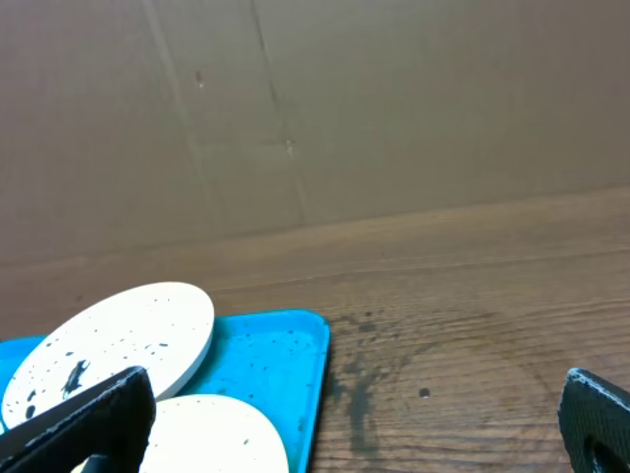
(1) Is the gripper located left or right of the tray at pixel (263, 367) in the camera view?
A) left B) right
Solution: B
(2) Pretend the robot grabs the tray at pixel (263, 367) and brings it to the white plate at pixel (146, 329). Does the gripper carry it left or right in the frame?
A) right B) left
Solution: B
